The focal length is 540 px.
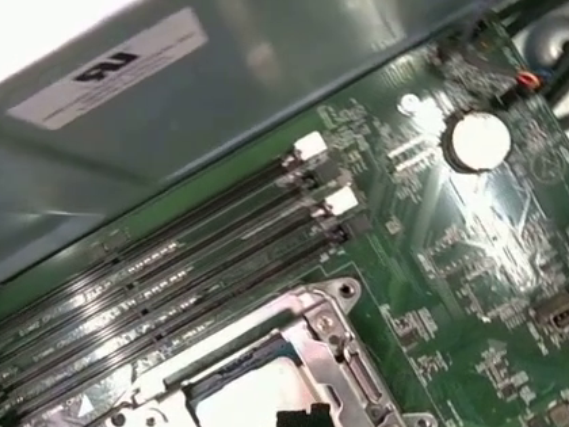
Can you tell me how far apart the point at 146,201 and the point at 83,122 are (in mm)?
99

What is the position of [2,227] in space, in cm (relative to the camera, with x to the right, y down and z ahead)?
(-7.1, 0.3, 13.2)

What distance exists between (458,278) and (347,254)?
0.04 m

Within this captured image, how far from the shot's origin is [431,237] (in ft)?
0.63

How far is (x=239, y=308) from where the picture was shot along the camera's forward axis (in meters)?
0.19

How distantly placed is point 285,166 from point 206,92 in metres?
0.07

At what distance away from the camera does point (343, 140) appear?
0.19 metres

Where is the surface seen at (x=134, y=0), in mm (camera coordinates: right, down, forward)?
(-19, -26, 67)

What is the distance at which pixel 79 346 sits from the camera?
7.44 inches

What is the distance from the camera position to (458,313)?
0.632ft

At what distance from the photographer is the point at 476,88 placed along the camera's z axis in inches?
7.64

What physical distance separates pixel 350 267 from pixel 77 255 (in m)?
0.10

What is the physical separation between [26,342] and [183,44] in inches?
5.78

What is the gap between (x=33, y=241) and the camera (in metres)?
0.18

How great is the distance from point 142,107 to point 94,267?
0.333 feet

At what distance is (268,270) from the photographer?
18.9 centimetres

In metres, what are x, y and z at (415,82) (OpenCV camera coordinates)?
(0.047, -0.047, 0.194)

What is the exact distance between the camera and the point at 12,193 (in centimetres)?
11.2
